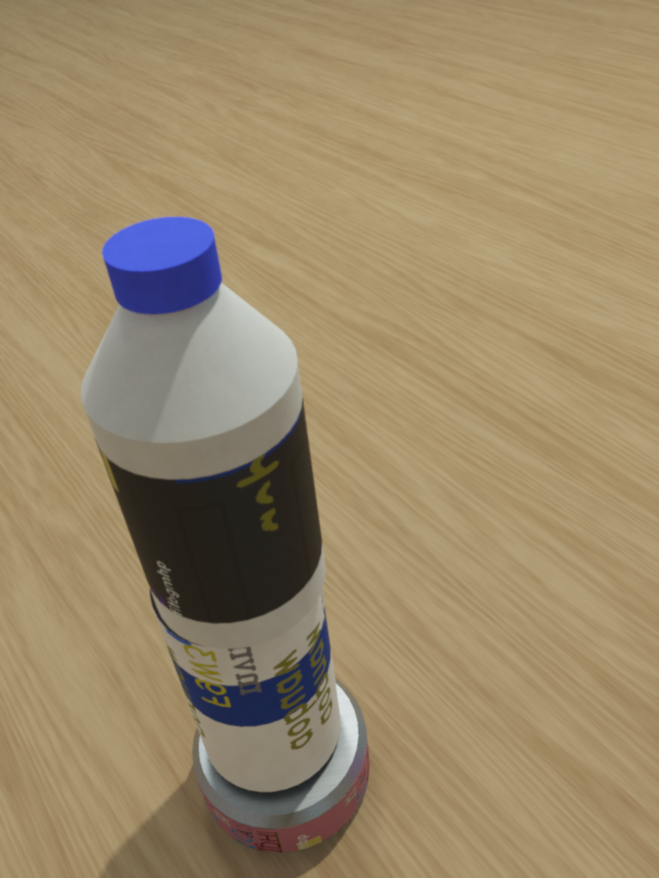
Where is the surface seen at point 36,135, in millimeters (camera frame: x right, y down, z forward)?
(-411, -425, 1138)

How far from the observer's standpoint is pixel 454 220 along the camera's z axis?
2.769ft

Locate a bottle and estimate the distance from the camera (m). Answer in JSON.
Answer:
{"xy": [204, 441], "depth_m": 0.222}

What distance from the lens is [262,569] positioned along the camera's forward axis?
26.2cm

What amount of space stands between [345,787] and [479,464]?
0.262 meters

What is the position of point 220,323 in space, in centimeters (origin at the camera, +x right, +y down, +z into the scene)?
(-3.0, -3.2, 22.3)

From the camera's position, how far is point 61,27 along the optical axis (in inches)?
62.08

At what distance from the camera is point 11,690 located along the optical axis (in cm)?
46.3

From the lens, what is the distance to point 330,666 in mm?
349

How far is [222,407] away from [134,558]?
1.099ft

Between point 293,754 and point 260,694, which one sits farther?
point 293,754

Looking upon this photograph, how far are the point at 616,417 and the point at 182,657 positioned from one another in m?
0.404

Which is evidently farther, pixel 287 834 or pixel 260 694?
pixel 287 834

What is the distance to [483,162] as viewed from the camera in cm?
94.6

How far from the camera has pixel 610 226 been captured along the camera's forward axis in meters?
0.807

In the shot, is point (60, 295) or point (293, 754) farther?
point (60, 295)

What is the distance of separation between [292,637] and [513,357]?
0.416 metres

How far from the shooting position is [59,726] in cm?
44.3
